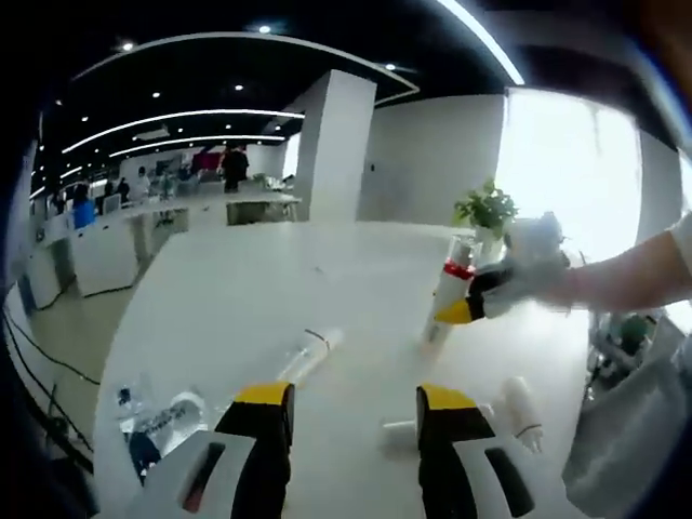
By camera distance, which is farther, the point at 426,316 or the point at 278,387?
the point at 426,316

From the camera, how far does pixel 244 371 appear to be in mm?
231

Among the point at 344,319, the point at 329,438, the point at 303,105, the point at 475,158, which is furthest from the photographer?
the point at 303,105

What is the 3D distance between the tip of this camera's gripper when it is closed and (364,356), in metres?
0.17

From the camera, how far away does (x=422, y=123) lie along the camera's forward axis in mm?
2223

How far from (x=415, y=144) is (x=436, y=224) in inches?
41.26

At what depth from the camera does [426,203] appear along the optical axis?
2.48m

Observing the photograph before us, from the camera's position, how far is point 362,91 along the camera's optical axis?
210.5 cm

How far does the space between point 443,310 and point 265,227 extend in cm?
77.1

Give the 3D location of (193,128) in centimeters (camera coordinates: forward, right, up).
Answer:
(306.8, -343.5, 318.9)

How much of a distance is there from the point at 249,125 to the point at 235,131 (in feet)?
1.08

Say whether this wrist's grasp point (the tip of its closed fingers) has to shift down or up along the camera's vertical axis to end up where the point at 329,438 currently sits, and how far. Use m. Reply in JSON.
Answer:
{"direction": "down", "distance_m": 0.098}

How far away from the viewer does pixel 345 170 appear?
2.52 meters

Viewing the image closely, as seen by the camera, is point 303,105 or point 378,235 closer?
point 378,235

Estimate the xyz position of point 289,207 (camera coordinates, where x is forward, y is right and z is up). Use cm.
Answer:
(264.1, -82.8, 89.6)

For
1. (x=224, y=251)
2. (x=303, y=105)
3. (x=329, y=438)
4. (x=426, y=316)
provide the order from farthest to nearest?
(x=303, y=105) → (x=224, y=251) → (x=426, y=316) → (x=329, y=438)

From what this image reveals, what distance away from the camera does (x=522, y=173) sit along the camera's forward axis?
1554 mm

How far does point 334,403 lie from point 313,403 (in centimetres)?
2.3

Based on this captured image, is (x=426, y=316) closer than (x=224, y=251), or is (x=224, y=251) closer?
(x=426, y=316)

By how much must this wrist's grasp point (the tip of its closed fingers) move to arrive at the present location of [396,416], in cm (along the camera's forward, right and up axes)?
(8.3, 4.4, -9.3)

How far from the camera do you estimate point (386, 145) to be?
107.74 inches

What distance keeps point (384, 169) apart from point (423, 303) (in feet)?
9.49

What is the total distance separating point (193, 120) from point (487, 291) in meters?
5.57

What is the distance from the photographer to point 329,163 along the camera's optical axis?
2392 millimetres

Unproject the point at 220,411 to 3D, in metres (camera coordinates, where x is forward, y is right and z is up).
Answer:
(0.173, -0.138, -0.133)

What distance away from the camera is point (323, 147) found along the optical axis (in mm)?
2264

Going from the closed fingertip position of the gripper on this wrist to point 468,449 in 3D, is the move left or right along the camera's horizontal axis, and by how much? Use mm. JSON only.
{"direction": "right", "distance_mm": 39}
